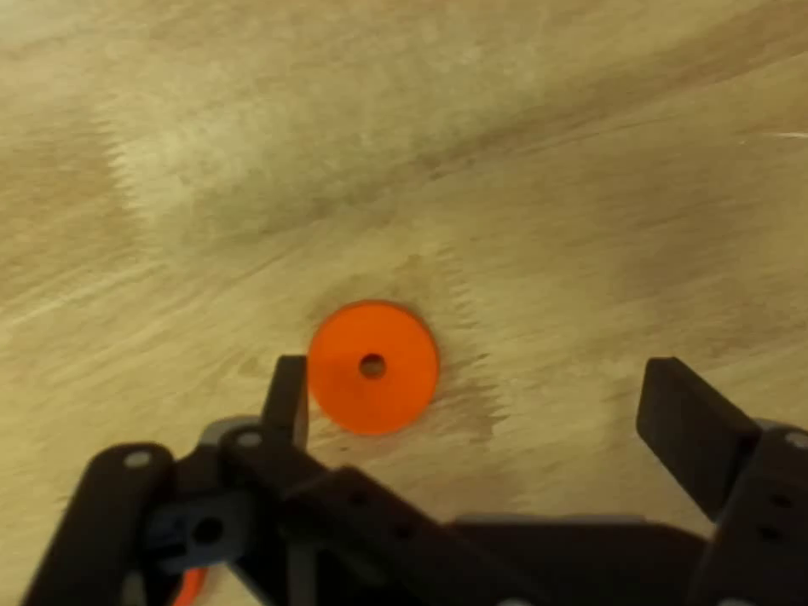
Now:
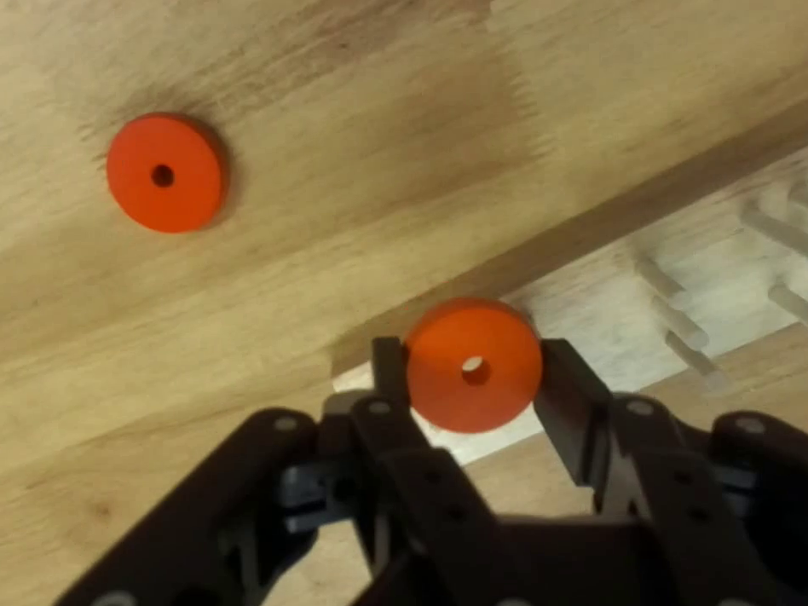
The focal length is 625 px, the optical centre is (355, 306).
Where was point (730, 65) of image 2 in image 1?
hidden
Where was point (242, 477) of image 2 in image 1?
on the gripper
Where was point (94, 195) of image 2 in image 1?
hidden
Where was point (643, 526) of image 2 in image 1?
on the gripper
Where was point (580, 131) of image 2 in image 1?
hidden
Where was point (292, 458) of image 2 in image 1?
on the gripper
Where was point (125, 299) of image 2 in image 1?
out of view
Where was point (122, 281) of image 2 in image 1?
out of view
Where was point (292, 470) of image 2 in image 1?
on the gripper
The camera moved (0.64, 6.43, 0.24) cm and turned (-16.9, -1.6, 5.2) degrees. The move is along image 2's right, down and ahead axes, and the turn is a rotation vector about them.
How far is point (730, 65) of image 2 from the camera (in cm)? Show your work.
In image 1: hidden, so can't triangulate
Depth by eye ~ 18.4 cm
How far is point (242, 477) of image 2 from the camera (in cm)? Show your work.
In image 1: it moves with the camera, so can't triangulate
Depth by eye ~ 10.2 cm
